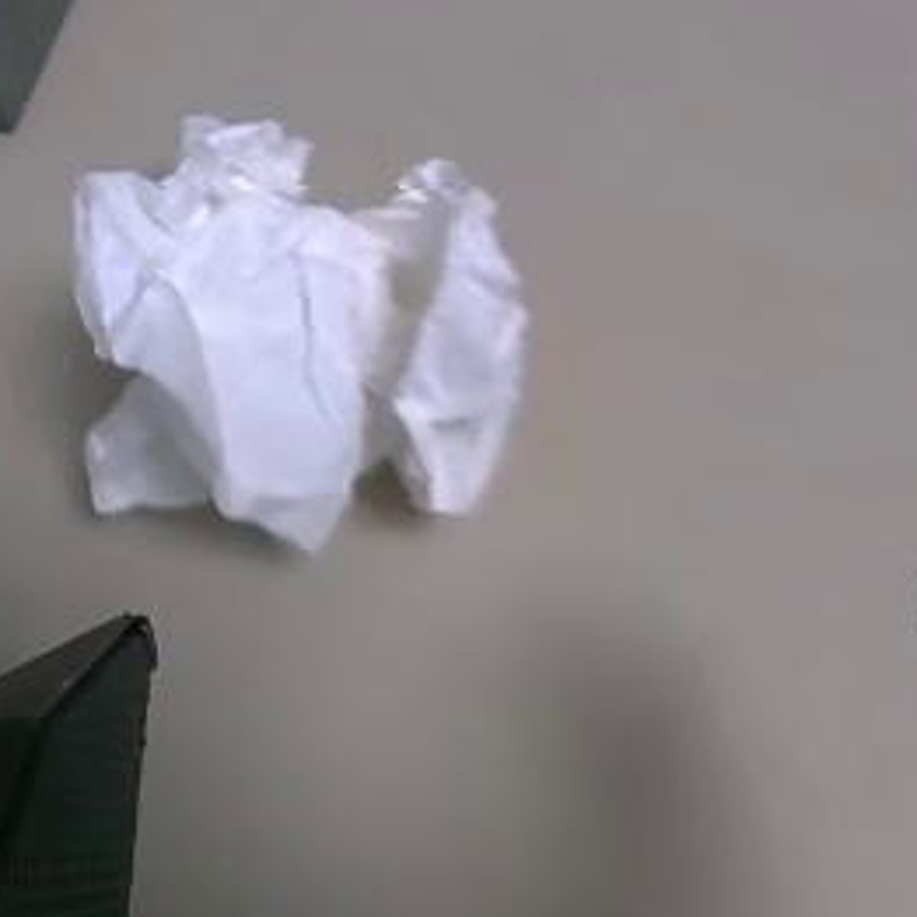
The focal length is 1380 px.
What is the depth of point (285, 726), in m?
0.17
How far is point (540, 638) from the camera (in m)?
0.18
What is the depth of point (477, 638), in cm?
18.1
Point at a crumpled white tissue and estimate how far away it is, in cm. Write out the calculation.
Position in the image: (288, 362)
Opposite edges: (89, 334), (526, 334)
Size in the image = 526 − 89 = 437 px
Real size ≈ 5.4 cm
Distance = focal length × real size / size in the image = 1380 × 5.4 / 437 = 17.1 cm
